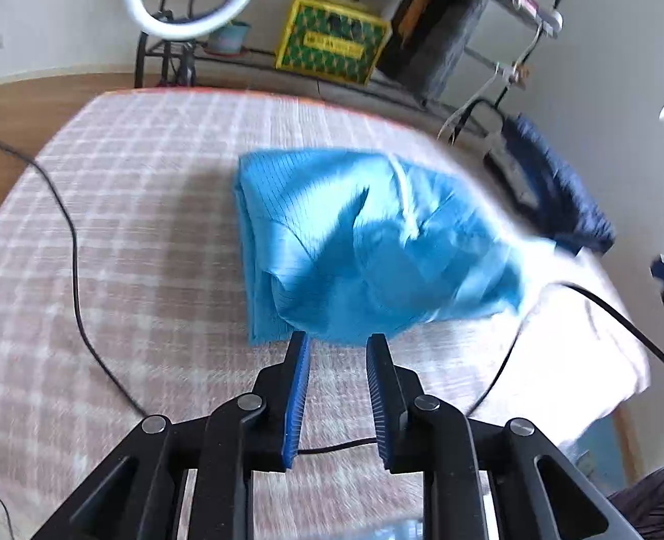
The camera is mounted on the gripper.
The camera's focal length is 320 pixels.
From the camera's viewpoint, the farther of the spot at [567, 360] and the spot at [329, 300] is the spot at [567, 360].
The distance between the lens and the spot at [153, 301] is 22.4 centimetres.
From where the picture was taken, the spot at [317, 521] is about 15.9 centimetres away.
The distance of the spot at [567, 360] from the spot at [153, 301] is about 48.3 centimetres.
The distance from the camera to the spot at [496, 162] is 63.0 centimetres.
